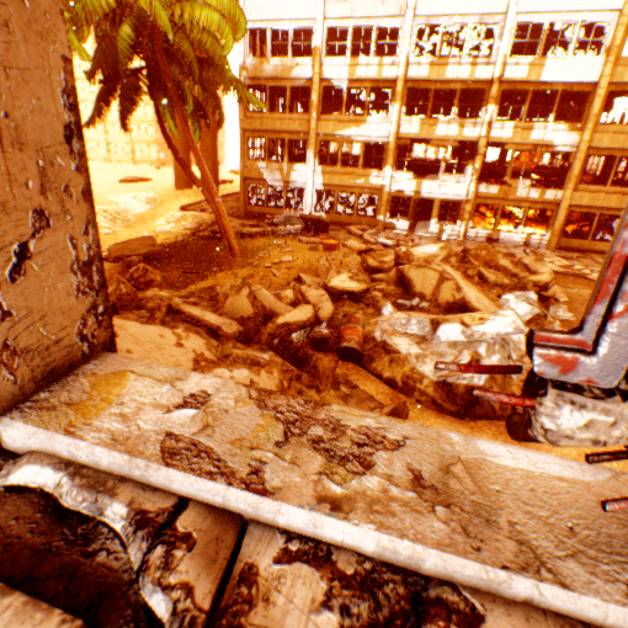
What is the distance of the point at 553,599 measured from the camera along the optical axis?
0.81m

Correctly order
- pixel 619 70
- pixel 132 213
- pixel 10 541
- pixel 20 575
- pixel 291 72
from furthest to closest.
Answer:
1. pixel 132 213
2. pixel 291 72
3. pixel 619 70
4. pixel 10 541
5. pixel 20 575

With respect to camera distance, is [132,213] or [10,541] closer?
[10,541]

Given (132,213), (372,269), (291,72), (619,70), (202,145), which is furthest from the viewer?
(202,145)

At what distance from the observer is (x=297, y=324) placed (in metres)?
8.05

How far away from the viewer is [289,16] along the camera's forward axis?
22970 mm

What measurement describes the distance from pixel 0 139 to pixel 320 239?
1955cm

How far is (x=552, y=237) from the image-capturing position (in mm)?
23945

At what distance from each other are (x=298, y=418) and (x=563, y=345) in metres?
0.73

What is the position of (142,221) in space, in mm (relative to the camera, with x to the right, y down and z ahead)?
(-13257, -7143, 29626)

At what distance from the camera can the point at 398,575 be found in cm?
87

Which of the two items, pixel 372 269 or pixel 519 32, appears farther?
pixel 519 32

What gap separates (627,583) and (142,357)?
597 cm

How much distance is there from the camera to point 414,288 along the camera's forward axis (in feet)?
35.6

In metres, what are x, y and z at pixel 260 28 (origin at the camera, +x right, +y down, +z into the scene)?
(-3.29, -17.27, 23.70)

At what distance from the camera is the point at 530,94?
21775 millimetres

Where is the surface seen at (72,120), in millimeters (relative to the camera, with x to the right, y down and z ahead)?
(-762, -609, 1198)

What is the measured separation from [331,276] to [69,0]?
12586mm

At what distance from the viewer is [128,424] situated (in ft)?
3.73

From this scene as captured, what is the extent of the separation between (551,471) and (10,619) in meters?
1.29

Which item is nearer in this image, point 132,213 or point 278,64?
point 278,64

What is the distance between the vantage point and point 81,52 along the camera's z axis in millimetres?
10443

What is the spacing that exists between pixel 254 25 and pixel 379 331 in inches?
929
